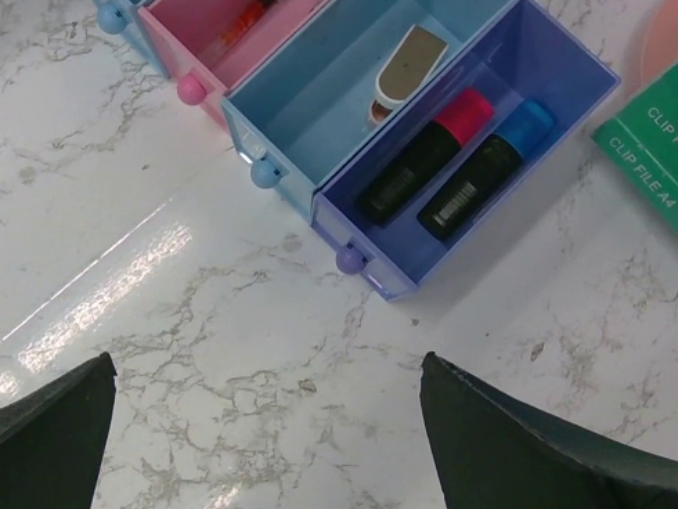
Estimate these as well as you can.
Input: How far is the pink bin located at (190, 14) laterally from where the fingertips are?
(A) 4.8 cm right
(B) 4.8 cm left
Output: (B)
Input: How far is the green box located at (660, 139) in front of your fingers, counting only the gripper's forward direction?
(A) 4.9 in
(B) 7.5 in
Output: (B)
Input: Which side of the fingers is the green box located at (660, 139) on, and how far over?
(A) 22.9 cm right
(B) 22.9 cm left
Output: (A)
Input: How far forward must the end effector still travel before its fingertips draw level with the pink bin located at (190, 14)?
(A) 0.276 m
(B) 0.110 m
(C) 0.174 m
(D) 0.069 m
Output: (A)
